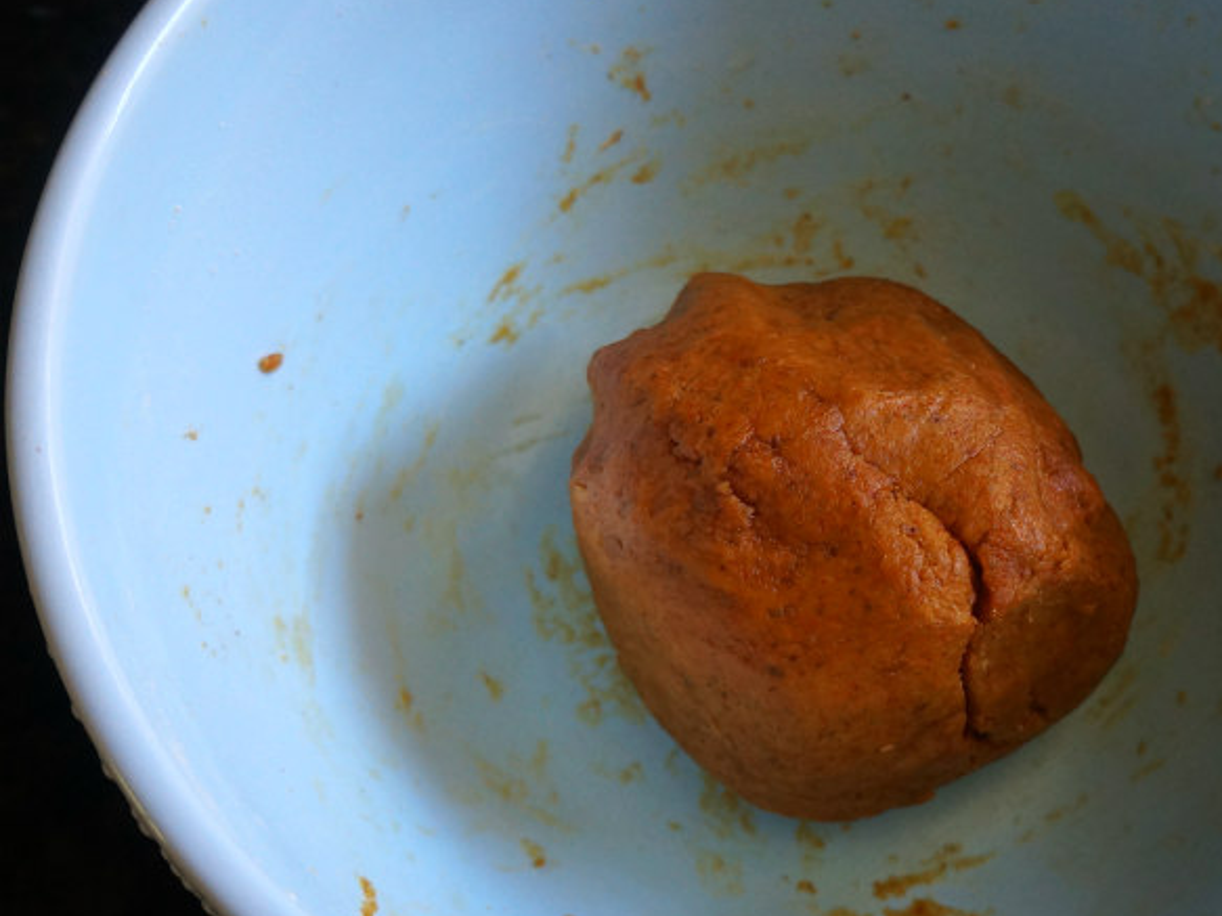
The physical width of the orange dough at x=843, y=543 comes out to 10 centimetres.
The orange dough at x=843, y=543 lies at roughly 36 centimetres from the camera.
